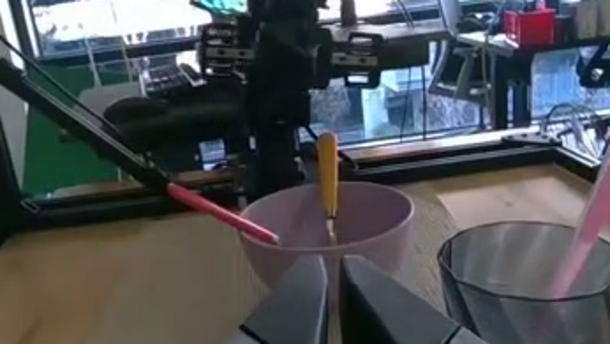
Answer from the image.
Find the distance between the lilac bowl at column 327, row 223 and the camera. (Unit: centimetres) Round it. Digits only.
53

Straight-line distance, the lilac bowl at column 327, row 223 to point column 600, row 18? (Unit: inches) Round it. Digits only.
101

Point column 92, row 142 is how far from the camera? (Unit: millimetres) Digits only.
659

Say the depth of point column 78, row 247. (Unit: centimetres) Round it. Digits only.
66

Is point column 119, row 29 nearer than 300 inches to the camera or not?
yes

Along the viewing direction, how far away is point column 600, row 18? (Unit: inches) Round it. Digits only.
103

